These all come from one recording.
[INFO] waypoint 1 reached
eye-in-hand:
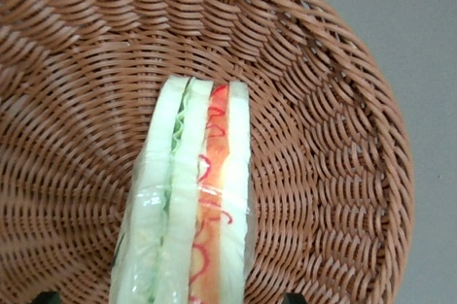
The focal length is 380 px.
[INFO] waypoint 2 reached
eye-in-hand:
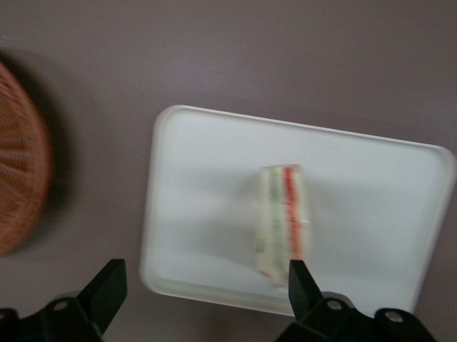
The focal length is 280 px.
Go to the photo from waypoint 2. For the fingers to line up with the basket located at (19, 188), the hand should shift 11 in to the left.
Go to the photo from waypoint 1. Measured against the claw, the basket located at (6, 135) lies left.
